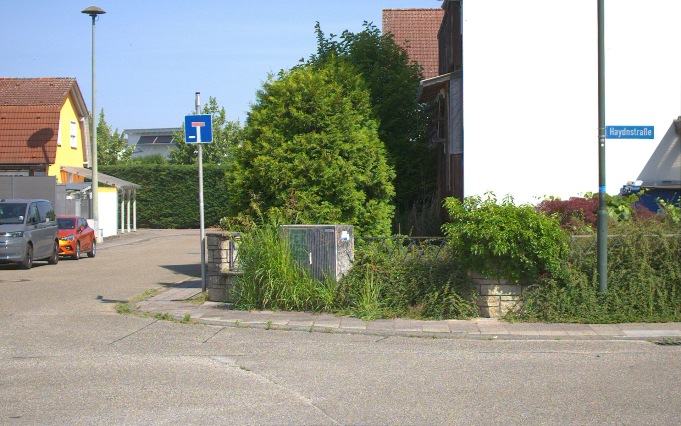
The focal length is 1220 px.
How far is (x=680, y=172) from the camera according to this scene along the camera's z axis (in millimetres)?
20990

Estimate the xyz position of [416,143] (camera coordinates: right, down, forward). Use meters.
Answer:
(1.78, -1.46, 27.62)

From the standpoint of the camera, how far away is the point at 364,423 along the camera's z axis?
7977mm

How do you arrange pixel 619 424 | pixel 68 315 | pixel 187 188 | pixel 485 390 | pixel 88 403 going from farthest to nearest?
pixel 187 188 > pixel 68 315 > pixel 485 390 > pixel 88 403 > pixel 619 424

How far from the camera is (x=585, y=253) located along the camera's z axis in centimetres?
1444

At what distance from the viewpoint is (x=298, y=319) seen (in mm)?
14847

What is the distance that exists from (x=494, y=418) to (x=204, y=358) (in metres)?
4.10

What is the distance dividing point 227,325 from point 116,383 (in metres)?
5.04

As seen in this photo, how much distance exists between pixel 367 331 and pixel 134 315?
4342 mm

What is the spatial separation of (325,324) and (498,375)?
4051 mm

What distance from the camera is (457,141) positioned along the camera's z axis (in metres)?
22.3

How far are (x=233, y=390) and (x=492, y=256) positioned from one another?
210 inches

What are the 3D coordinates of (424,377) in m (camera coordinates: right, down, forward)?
(0.72, 1.40, 10.14)

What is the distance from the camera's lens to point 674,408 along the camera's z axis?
8.45 meters

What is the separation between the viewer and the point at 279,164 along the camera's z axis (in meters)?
21.3

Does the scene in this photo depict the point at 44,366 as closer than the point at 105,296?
Yes

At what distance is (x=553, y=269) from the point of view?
46.2 ft

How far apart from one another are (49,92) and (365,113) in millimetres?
44905

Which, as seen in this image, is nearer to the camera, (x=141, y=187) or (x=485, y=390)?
(x=485, y=390)

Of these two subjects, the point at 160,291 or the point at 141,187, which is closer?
the point at 160,291

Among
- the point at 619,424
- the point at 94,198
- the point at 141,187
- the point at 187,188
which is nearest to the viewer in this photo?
the point at 619,424

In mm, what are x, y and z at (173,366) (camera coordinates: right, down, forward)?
(-1456, 1389, 10744)

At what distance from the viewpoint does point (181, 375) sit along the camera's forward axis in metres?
10.2
